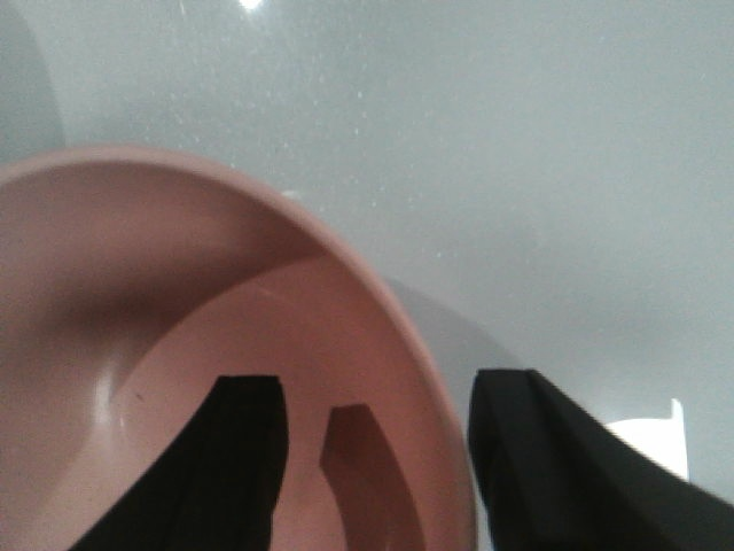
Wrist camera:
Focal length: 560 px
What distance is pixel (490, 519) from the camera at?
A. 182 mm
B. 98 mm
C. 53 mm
B
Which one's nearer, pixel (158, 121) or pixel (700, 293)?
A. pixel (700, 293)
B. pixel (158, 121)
A
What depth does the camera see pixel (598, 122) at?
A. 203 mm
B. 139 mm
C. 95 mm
B
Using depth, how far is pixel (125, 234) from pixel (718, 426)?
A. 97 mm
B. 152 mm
B
